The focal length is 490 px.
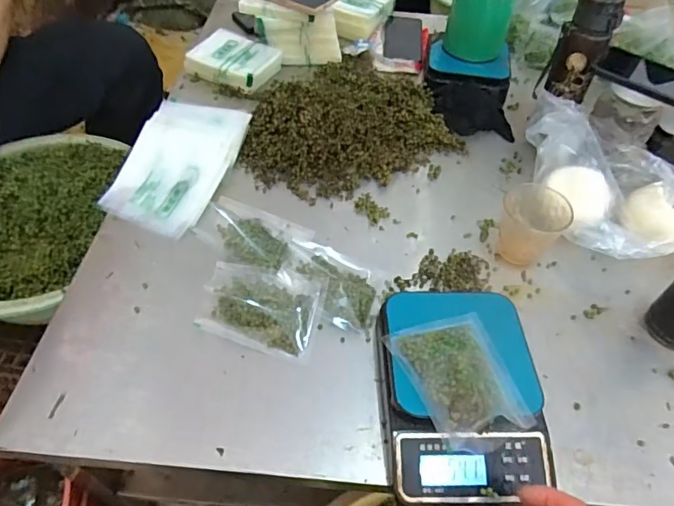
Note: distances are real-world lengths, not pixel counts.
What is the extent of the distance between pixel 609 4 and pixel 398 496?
0.681 m

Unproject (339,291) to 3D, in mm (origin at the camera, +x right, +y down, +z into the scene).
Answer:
(3, 46, 588)

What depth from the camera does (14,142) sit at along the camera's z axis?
34.19 inches

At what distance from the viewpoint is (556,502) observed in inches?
14.42

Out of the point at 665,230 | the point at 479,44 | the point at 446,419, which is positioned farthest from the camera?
the point at 479,44

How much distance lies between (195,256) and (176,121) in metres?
0.247

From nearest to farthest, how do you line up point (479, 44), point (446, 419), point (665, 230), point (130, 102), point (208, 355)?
point (446, 419) → point (208, 355) → point (665, 230) → point (479, 44) → point (130, 102)

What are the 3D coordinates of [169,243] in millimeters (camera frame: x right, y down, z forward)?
(-217, -12, 635)

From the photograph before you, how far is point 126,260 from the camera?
621mm

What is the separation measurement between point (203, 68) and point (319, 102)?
0.886 feet

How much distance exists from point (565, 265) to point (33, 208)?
2.457 ft

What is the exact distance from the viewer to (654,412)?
0.530m

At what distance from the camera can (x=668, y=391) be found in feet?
1.787

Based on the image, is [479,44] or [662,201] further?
[479,44]

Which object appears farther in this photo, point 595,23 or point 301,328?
point 595,23

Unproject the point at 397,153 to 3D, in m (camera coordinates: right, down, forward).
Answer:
(0.094, -0.154, 0.763)

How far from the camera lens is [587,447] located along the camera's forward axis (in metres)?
0.501

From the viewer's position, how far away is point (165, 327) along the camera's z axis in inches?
22.16

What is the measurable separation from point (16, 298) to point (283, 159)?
1.394 feet

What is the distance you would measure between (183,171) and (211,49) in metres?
0.313

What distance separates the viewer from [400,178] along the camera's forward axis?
2.452 feet

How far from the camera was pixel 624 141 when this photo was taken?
0.667 meters
